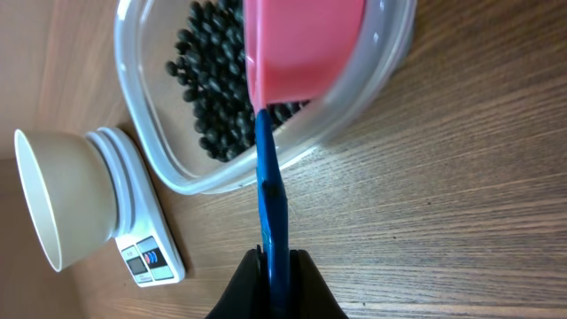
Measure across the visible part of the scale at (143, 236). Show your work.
Physical span ≈ 20.8 cm
Edges: (100, 129), (161, 284)
Span in the image = sqrt((161 - 100)^2 + (284 - 129)^2) = 167 px
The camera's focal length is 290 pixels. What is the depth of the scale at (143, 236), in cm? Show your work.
Distance = focal length * physical span / span in the image = 290 * 20.8 / 167 = 36.1 cm
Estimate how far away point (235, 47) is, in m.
0.163
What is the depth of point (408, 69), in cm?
13.6
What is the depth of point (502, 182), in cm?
12.1
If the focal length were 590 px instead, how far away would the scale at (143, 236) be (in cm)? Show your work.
Distance = focal length * physical span / span in the image = 590 * 20.8 / 167 = 73.5 cm
